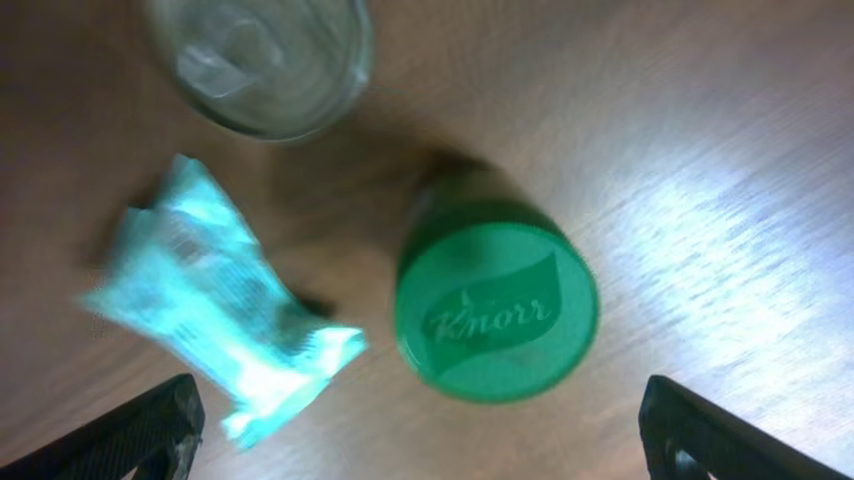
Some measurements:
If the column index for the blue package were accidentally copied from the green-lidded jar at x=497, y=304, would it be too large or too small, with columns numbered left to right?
too large
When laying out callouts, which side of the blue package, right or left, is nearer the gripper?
right
